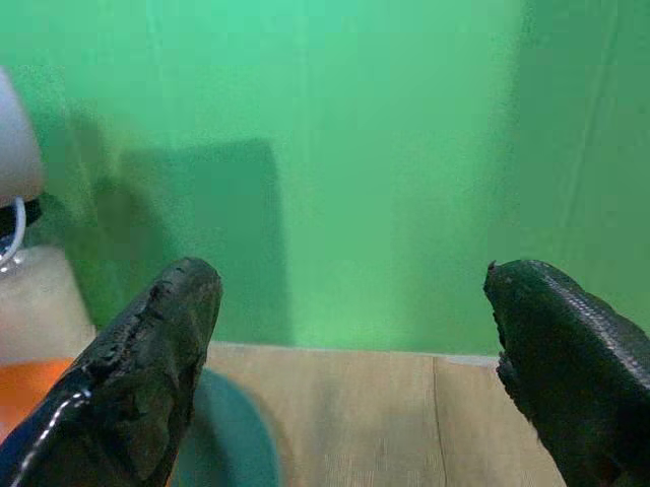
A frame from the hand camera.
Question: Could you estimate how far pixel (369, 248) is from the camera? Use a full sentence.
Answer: The distance from the camera to pixel (369, 248) is 317mm.

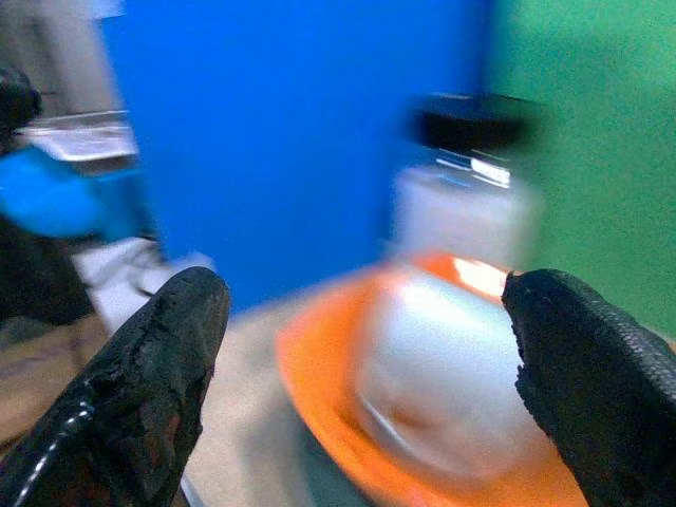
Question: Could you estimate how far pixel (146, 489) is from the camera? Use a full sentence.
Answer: The distance from the camera to pixel (146, 489) is 62mm.

